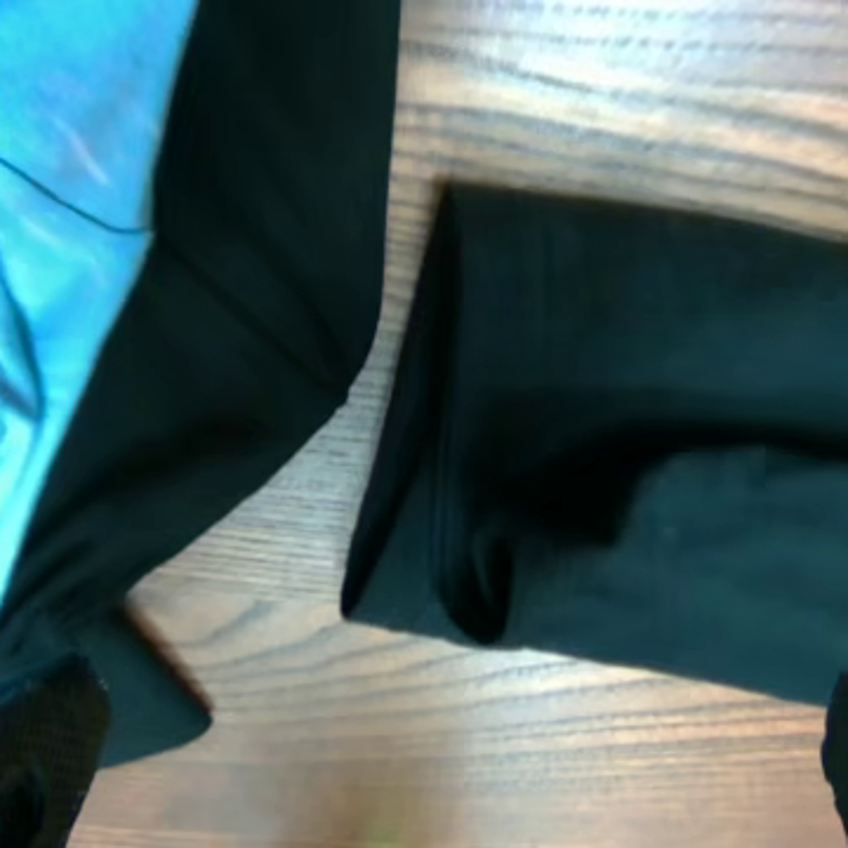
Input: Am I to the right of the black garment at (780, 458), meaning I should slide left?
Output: No.
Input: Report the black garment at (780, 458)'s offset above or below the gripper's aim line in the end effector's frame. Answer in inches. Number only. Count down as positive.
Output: 1.2
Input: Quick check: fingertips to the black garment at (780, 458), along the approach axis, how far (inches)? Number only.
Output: 4.8
